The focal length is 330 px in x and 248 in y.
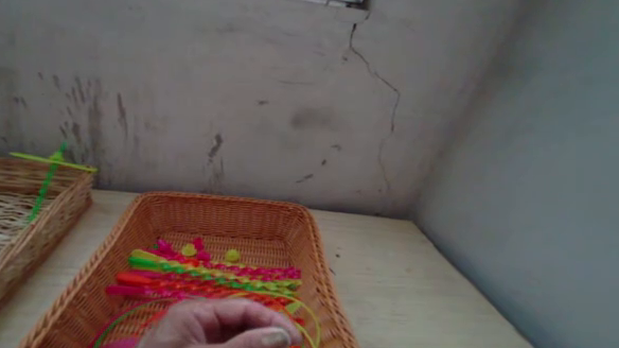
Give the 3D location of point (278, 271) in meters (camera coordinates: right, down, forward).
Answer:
(-0.048, 0.193, 0.499)

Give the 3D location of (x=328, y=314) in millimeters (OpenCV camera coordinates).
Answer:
(19, 206, 379)

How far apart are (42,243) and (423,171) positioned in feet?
2.482

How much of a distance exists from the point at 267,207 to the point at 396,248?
287 mm

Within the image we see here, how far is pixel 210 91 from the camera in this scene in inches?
23.67

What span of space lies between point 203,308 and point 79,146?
0.591m

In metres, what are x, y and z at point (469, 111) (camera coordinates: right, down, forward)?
(0.317, -0.168, 0.714)

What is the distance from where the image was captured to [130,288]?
15.15 inches

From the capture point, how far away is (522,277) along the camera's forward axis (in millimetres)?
654

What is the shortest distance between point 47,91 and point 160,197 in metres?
0.333

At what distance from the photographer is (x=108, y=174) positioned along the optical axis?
2.135 feet

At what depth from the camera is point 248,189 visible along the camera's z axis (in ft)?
2.470

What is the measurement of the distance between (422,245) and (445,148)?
27.7 cm

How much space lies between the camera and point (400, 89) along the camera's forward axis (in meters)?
0.685

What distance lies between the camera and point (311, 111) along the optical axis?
671 millimetres

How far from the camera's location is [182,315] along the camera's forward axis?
192 millimetres

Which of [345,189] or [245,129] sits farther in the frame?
[345,189]

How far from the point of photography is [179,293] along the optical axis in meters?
0.402

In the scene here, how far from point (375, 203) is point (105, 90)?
683 millimetres
